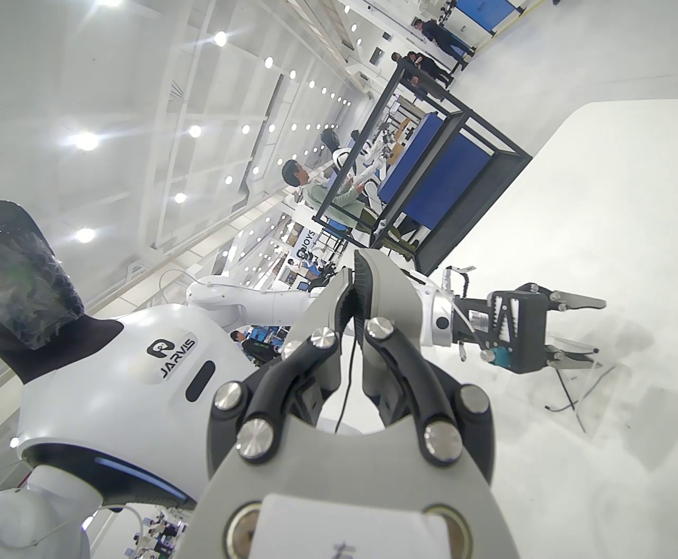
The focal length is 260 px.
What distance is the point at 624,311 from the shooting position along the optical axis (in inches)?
11.12

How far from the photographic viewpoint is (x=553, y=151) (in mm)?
545

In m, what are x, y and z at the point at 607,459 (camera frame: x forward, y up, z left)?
(0.224, -0.192, -0.255)

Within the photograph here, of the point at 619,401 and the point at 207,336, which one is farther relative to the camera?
the point at 207,336

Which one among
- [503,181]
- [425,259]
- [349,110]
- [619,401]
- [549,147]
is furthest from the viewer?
[349,110]

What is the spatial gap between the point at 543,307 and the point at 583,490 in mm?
195

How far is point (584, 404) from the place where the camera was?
270 millimetres

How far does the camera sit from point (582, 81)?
5.527ft

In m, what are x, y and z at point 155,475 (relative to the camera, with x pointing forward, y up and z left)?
(0.300, -0.280, 0.261)

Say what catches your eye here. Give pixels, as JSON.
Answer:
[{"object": "held zip tie", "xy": [348, 382]}]

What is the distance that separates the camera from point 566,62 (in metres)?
1.987

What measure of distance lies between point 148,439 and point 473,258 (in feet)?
2.293

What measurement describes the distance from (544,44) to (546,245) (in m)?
3.585

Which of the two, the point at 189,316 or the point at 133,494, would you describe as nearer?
the point at 133,494

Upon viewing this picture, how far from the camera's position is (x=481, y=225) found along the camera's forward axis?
0.659 metres

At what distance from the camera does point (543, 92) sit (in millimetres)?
2091

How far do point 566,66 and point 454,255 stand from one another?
100.74 inches

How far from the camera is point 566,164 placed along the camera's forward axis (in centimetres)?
49.1
